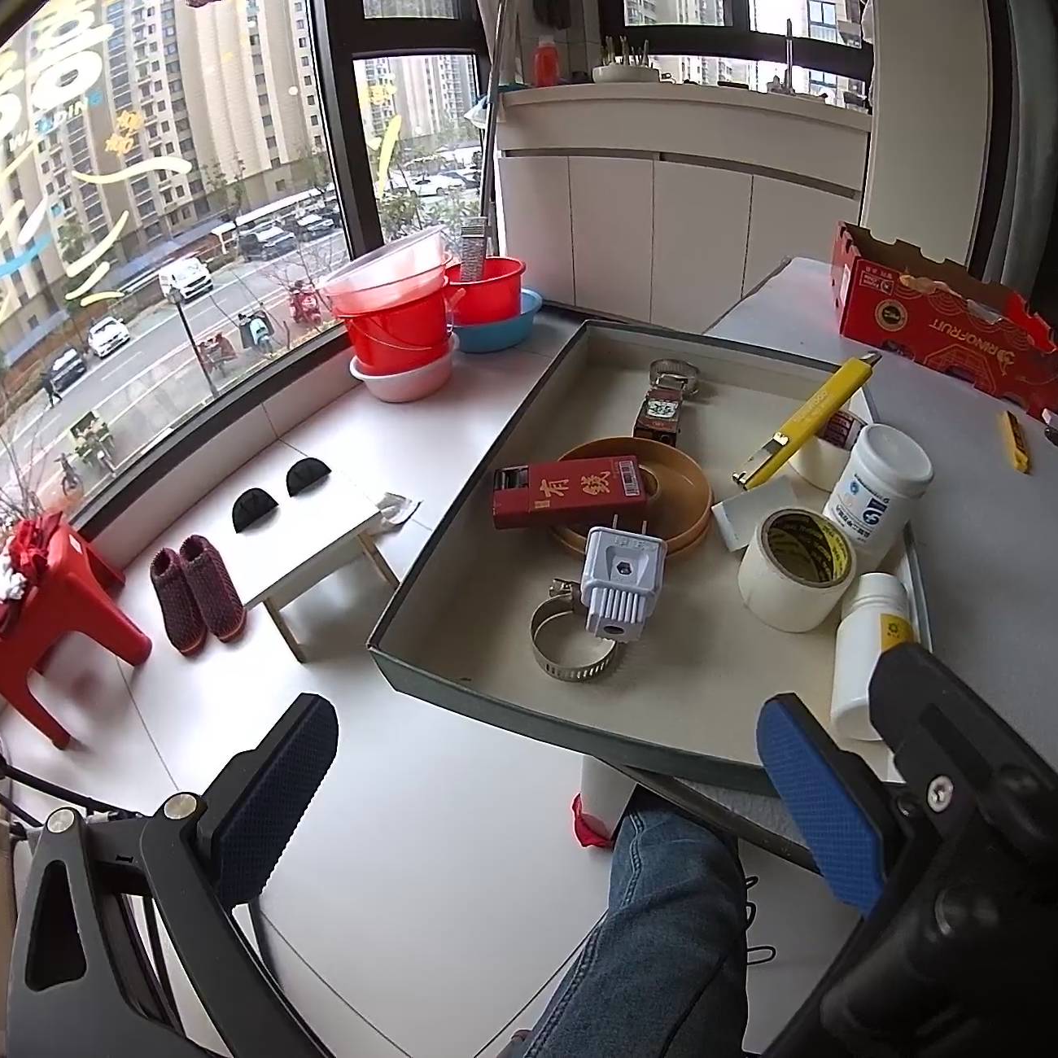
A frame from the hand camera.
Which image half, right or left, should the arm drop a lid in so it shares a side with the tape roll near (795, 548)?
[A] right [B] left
A
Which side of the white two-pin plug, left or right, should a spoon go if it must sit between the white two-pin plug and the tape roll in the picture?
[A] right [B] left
A
